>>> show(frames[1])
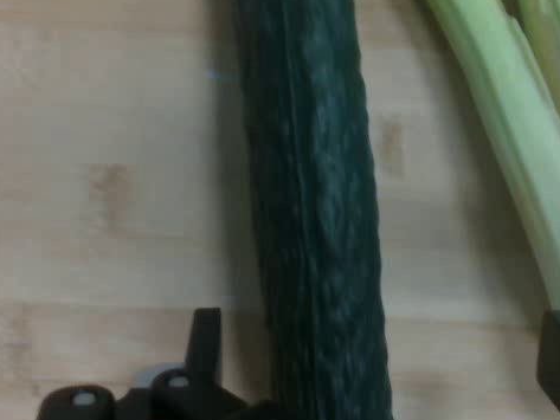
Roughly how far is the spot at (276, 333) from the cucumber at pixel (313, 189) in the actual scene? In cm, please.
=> 4.4 centimeters
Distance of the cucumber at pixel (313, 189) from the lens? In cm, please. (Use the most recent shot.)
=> 20.9 centimeters
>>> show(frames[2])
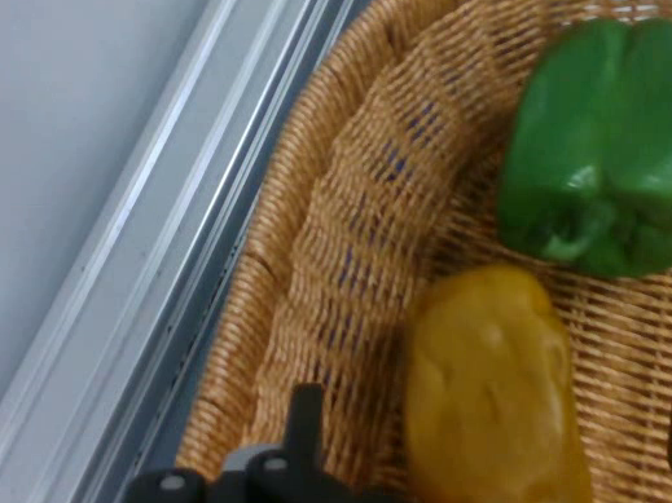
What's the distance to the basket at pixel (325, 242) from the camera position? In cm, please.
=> 28.2 centimeters
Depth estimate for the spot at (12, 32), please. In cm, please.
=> 35.9 centimeters
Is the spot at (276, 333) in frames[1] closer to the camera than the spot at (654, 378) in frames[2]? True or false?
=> True
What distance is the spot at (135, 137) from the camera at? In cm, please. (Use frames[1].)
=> 24.3 centimeters
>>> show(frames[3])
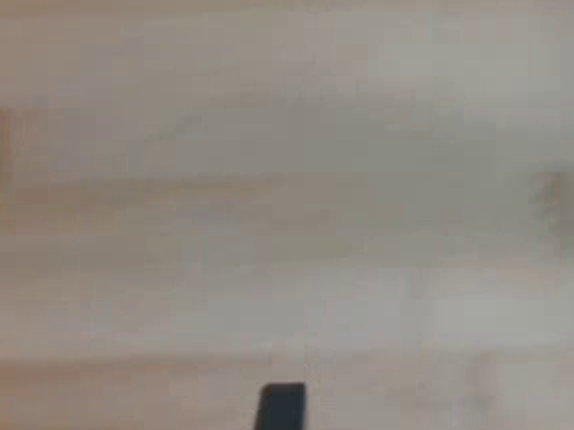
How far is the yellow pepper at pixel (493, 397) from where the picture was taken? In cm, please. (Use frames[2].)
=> 23.3 centimeters
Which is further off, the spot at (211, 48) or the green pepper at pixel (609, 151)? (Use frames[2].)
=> The spot at (211, 48)
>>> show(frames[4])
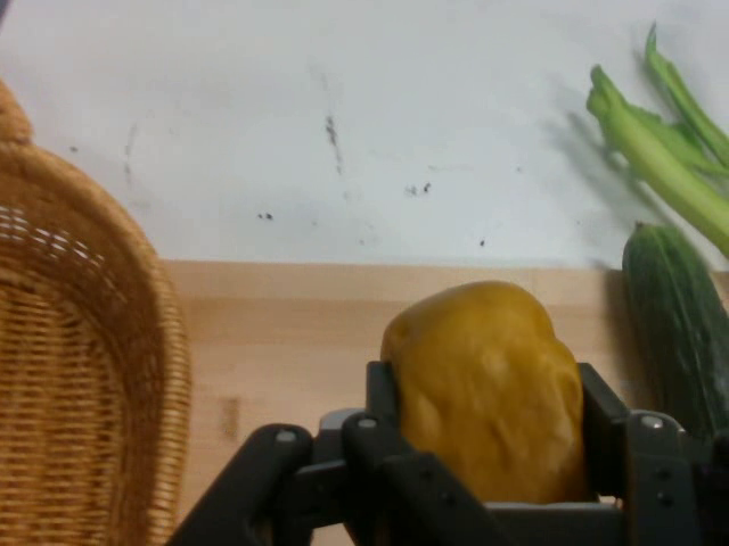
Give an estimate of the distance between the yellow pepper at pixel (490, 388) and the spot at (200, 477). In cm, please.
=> 20.2 centimeters
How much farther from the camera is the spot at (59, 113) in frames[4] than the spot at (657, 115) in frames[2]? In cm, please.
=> 15.5 centimeters
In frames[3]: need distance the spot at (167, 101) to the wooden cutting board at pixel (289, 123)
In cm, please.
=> 3.4 centimeters
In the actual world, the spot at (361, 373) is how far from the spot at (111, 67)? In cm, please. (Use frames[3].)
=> 10.7 centimeters
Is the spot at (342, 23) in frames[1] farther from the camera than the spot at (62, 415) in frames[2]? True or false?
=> False
